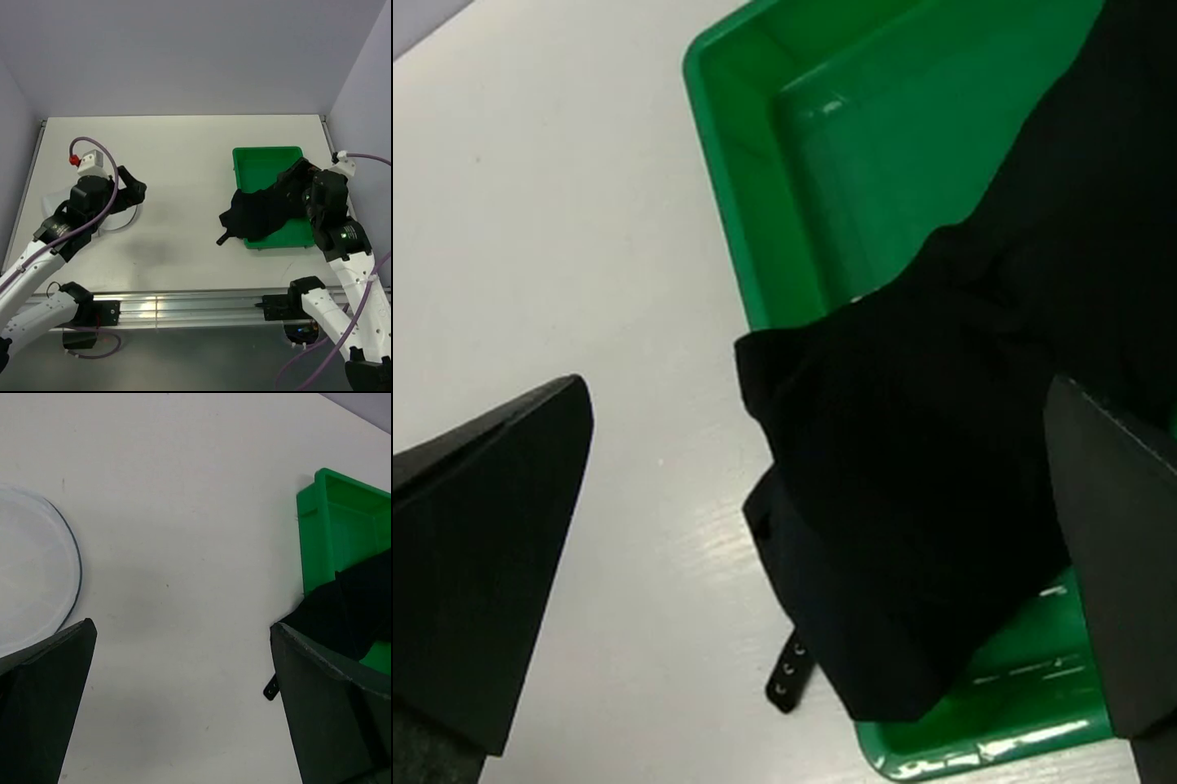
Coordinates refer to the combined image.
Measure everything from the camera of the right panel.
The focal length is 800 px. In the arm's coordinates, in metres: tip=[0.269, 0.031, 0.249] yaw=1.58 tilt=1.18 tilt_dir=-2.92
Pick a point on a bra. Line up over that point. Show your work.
Bra: at (1070, 326)
Where the gripper would land: (1087, 458)
Gap right in the image ≈ 0.004 m
Gap up in the image ≈ 0.054 m
Image right, in the arm's axes = (cos(yaw), sin(yaw)) = (cos(1.58), sin(1.58)) = (-0.009, 1.000)
Image up, in the arm's axes = (-sin(yaw), cos(yaw)) = (-1.000, -0.009)
Move = gap right × image right + gap up × image up = 0.004 × (-0.009, 1.000) + 0.054 × (-1.000, -0.009) = (-0.054, 0.004) m
Target = tip + move = (0.269, 0.031) + (-0.054, 0.004) = (0.215, 0.035) m
Length of the move = √((-0.054)² + 0.004²) = 0.054 m
Lined up to begin with (within 0.02 m)? 0.054 ≥ 0.02, so no
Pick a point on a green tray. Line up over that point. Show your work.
Green tray: at (875, 122)
Where the gripper would land: (1087, 458)
Gap right in the image ≈ -0.099 m
Gap up in the image ≈ 0.185 m
Image right, in the arm's axes = (cos(yaw), sin(yaw)) = (cos(1.58), sin(1.58)) = (-0.009, 1.000)
Image up, in the arm's axes = (-sin(yaw), cos(yaw)) = (-1.000, -0.009)
Move = gap right × image right + gap up × image up = -0.099 × (-0.009, 1.000) + 0.185 × (-1.000, -0.009) = (-0.184, -0.101) m
Target = tip + move = (0.269, 0.031) + (-0.184, -0.101) = (0.085, -0.070) m
Length of the move = √((-0.184)² + (-0.101)²) = 0.210 m
Lined up to begin with (within 0.02 m)? 0.210 ≥ 0.02, so no
